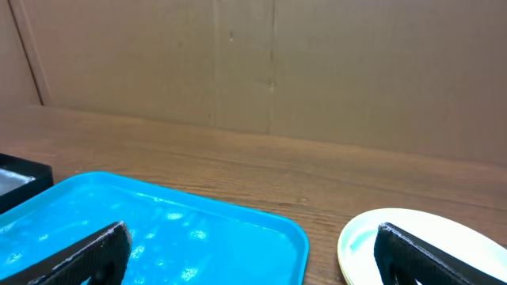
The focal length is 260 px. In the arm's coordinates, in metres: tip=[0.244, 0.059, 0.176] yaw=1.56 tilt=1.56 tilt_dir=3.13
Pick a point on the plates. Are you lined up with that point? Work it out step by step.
Plates: pixel (453, 239)
Where the gripper would land if it went straight down: below the picture
Offset right in the picture: about 0.249 m
Offset up in the picture: about 0.162 m
Picture right, in the arm's axes = (cos(yaw), sin(yaw)) = (cos(1.56), sin(1.56)) = (0.011, 1.000)
Picture up, in the arm's axes = (-sin(yaw), cos(yaw)) = (-1.000, 0.011)
Move = offset right * picture right + offset up * picture up = 0.249 * (0.011, 1.000) + 0.162 * (-1.000, 0.011) = (-0.159, 0.251) m
Target = tip + move = (0.244, 0.059) + (-0.159, 0.251) = (0.085, 0.310) m
Length of the move = sqrt((-0.159)^2 + 0.251^2) = 0.297 m
Lined up (within 0.02 m)? 0.297 >= 0.02, so no
